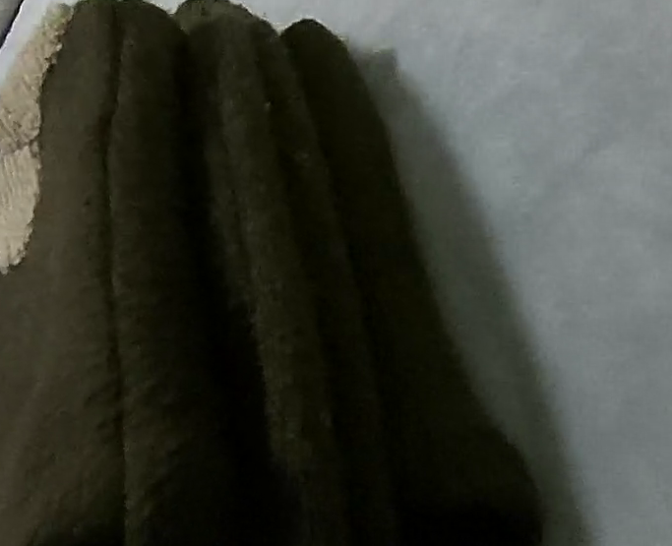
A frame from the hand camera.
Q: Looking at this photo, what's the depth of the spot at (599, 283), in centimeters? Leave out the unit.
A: 14.3
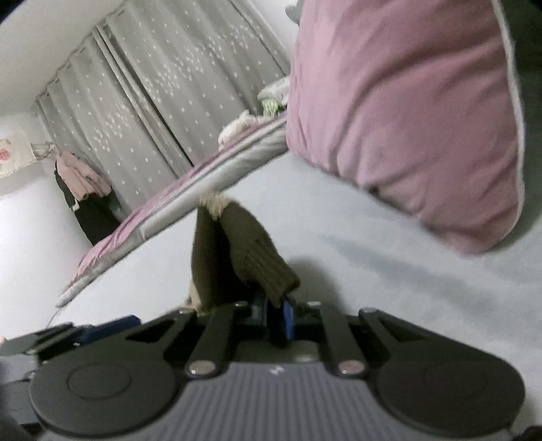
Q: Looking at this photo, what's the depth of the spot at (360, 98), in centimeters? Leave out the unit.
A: 15.7
